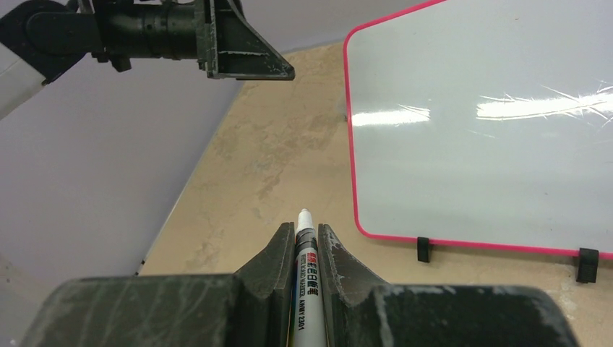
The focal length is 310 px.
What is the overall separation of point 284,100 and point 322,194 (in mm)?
305

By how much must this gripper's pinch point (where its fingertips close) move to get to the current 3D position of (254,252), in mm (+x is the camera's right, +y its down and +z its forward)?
(-101, 107, 410)

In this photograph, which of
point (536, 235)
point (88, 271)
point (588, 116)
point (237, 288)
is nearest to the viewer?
point (237, 288)

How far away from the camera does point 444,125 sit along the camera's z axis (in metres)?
0.351

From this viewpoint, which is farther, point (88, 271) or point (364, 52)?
point (88, 271)

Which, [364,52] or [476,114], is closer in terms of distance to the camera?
[476,114]

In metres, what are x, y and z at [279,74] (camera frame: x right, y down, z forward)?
(-0.035, -0.109, 0.328)

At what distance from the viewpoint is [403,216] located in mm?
389

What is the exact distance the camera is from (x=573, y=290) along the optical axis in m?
0.304

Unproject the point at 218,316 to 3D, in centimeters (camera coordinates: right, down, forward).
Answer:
(-1.0, 1.5, 3.3)

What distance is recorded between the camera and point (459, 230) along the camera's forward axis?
1.152ft

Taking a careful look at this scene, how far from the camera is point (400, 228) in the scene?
393 mm

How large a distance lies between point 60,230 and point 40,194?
0.086m

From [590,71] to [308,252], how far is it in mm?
320

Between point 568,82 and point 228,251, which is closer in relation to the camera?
point 568,82

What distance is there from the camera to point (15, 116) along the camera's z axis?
0.585 metres

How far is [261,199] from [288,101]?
0.251 meters

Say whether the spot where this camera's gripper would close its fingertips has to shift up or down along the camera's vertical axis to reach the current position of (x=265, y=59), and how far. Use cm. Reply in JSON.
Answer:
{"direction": "up", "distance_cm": 14.8}

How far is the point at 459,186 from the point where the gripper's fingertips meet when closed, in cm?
26.0

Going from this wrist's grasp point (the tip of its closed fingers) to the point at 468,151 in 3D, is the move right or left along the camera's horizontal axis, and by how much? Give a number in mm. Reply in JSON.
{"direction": "right", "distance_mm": 172}

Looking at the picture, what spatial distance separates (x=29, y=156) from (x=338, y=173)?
1.981 feet

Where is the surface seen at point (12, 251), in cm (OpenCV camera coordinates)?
(-58.1, 14.3, 60.1)

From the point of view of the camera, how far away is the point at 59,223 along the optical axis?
0.653 m

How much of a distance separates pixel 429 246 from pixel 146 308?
0.382 m

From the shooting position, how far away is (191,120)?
0.860m

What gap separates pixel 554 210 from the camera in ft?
0.979

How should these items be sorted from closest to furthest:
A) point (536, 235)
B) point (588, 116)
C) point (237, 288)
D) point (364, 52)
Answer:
point (237, 288) → point (588, 116) → point (536, 235) → point (364, 52)
